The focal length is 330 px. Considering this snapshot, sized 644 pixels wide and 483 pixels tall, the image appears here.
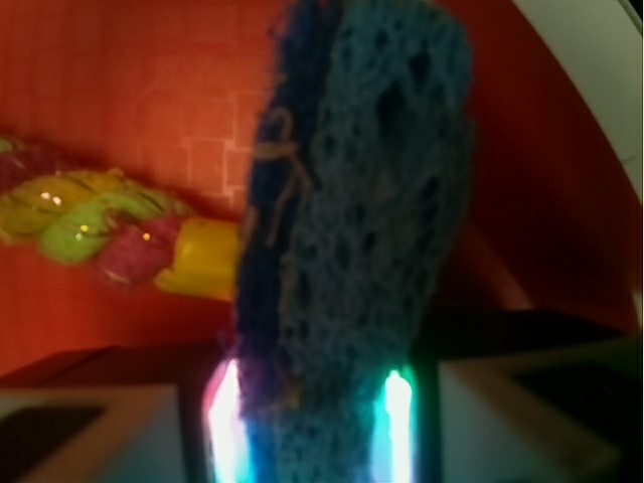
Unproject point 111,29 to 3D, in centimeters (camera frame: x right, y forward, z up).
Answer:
(-3.8, 6.1, 4.3)

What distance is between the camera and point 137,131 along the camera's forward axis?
0.212 ft

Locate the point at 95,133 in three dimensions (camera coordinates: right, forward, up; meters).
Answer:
(-0.043, 0.065, 0.023)

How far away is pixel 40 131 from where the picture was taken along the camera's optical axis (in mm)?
66

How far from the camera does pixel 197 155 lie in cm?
6.5

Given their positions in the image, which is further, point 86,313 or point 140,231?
point 86,313

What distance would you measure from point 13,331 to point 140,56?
0.073 metres

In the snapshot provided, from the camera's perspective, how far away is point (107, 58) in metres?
0.062

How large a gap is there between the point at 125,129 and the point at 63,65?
0.019 m

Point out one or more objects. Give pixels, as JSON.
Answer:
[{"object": "blue sponge", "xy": [352, 231]}, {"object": "striped rope", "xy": [112, 236]}]

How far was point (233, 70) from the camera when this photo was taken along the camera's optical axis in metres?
0.061

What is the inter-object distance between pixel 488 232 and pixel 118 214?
6.6cm

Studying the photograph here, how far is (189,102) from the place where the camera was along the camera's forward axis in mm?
63

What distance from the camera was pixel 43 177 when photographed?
0.051 meters

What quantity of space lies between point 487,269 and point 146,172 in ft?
0.233

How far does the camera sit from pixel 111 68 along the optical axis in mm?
62

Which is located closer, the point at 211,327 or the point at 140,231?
the point at 140,231
